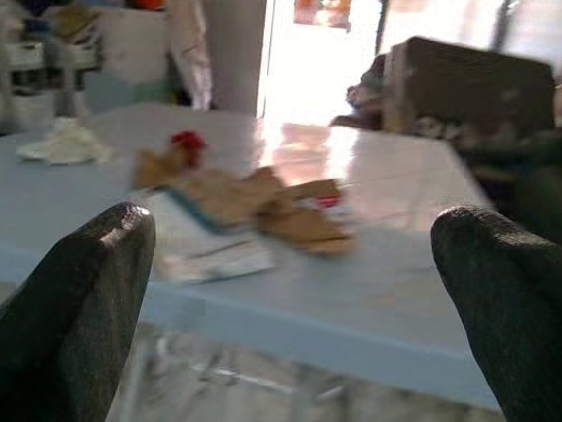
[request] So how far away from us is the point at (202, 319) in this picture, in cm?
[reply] The depth is 33.7cm.
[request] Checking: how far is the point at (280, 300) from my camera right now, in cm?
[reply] I'd say 35.2cm.
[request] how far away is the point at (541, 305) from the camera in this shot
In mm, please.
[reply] Depth: 69mm.
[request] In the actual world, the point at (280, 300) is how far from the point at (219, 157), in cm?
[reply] Roughly 42.2cm.
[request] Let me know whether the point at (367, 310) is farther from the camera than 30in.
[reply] no
